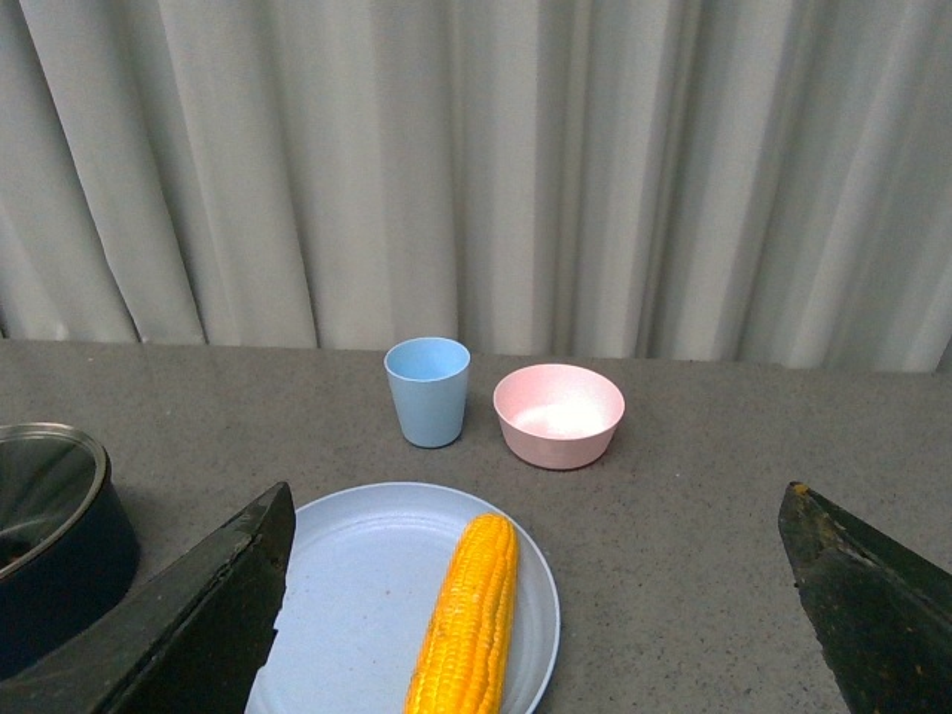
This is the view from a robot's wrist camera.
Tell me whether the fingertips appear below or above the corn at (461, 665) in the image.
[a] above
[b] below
[a]
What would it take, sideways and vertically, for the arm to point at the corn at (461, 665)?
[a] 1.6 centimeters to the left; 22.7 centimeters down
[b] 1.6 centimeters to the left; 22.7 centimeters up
[a]
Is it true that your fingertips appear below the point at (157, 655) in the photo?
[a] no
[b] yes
[a]
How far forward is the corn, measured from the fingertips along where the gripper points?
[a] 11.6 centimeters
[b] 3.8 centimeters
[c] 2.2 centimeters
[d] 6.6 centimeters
[a]
